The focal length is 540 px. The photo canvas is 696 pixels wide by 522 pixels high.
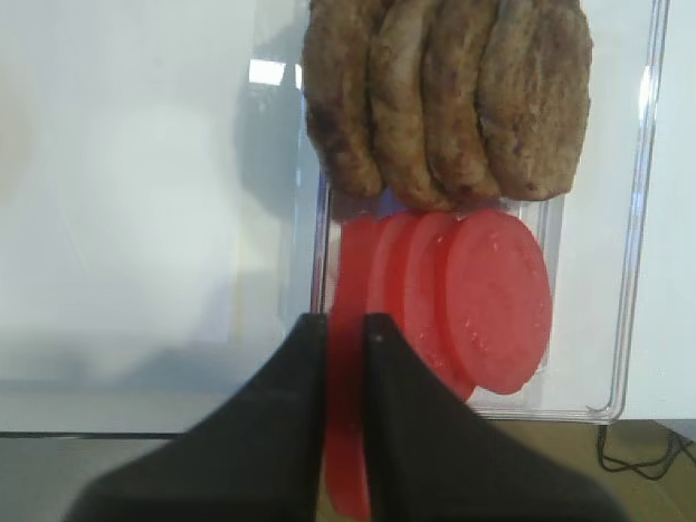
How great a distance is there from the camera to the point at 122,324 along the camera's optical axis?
0.240 metres

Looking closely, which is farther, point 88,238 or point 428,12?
point 88,238

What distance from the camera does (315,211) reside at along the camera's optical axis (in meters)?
0.249

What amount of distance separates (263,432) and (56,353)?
20.0 centimetres

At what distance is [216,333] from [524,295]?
0.464ft

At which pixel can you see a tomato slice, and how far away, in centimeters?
[346, 440], 11.9 centimeters

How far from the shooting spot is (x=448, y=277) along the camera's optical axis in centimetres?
21.6

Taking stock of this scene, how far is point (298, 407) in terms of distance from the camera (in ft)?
0.260

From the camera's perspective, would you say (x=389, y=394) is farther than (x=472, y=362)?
No

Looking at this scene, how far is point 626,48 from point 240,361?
24.2 cm

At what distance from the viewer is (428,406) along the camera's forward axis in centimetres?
8.0

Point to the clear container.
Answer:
(633, 283)

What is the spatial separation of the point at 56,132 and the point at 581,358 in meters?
0.269

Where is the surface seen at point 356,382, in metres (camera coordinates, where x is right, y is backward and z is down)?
(0.002, -0.116, 0.026)

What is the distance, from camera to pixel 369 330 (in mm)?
108

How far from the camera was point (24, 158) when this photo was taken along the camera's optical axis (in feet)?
0.739

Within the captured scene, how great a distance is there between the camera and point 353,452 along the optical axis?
0.119 metres

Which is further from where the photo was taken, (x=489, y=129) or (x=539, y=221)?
(x=539, y=221)

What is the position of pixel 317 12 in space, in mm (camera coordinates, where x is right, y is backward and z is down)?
(-9, -165, -76)
